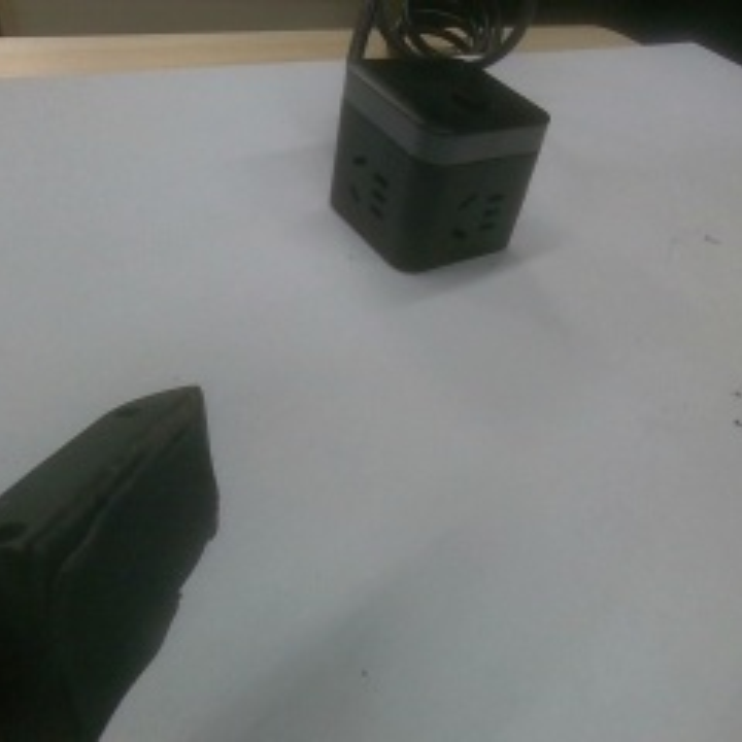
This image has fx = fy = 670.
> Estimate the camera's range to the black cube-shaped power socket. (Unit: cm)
The black cube-shaped power socket sits about 21.8 centimeters away.
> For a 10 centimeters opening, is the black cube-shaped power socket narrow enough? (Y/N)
Y
